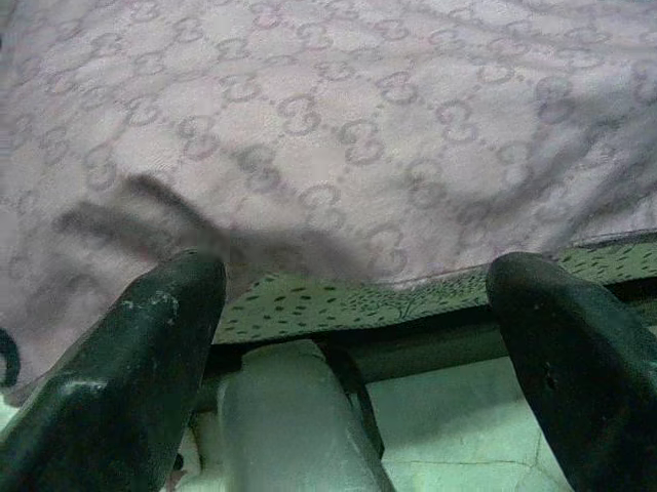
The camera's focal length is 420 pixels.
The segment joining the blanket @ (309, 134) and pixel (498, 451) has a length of 0.519 metres.
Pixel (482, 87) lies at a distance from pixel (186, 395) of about 0.135 metres.
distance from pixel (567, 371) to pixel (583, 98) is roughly 0.119 metres
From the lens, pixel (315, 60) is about 0.159 metres away.
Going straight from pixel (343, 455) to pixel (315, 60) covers 0.164 metres.
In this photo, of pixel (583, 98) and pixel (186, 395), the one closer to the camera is pixel (186, 395).
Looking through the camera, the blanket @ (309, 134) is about 0.137 metres away.
